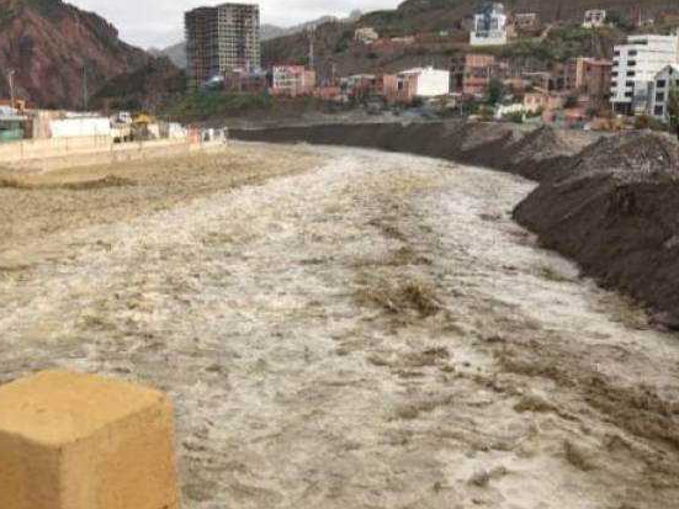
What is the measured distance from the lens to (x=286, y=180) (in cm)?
3627

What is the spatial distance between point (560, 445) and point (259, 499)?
110 inches

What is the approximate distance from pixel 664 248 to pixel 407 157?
42.8 metres

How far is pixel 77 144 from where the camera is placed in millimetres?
41706

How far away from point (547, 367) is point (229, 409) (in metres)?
3.82

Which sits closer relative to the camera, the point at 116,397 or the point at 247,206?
the point at 116,397

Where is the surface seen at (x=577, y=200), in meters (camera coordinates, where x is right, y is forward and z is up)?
(5.57, 20.14, 1.24)

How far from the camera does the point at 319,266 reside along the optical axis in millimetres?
15798

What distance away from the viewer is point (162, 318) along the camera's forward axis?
1140 centimetres

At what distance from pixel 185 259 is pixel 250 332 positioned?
563 centimetres

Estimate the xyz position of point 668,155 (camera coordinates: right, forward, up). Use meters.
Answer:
(8.61, 22.68, 2.53)

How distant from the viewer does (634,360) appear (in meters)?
10.1

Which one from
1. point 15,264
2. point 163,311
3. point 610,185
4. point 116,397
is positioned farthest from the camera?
point 610,185

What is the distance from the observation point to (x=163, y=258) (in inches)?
634

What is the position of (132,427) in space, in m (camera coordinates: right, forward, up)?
(-0.26, 1.02, -0.22)

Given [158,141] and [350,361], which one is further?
[158,141]

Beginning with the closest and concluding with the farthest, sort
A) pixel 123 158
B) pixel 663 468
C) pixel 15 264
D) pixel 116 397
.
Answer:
pixel 116 397 < pixel 663 468 < pixel 15 264 < pixel 123 158

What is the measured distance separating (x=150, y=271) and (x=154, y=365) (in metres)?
5.65

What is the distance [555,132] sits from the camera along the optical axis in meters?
41.8

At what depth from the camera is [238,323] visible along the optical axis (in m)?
11.3

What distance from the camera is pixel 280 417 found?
776 cm

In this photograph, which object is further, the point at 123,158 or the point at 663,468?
the point at 123,158

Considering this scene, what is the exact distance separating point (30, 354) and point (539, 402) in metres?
5.65
